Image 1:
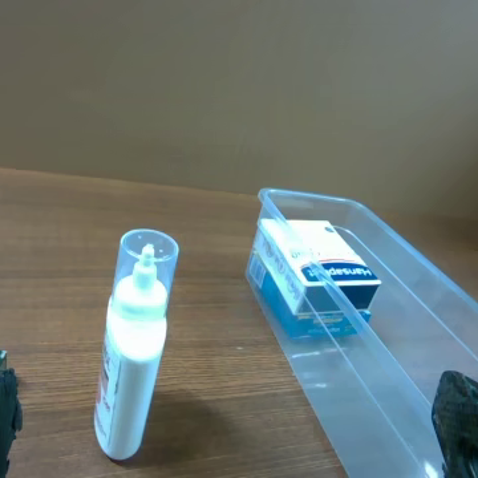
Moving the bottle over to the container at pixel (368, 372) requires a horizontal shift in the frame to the right.
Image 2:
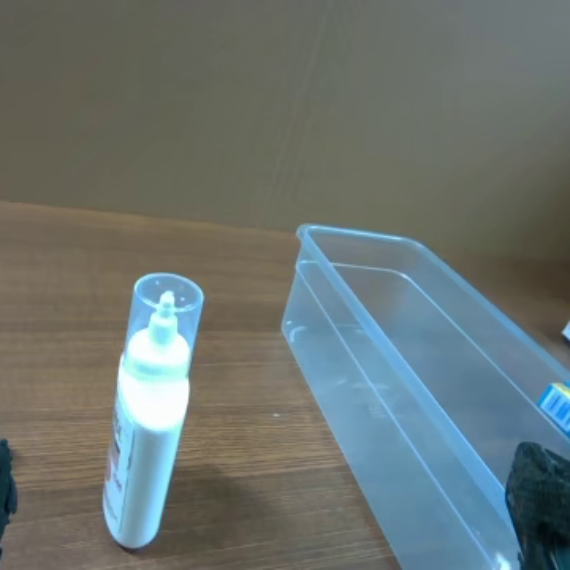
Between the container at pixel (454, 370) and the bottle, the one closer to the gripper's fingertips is the bottle.
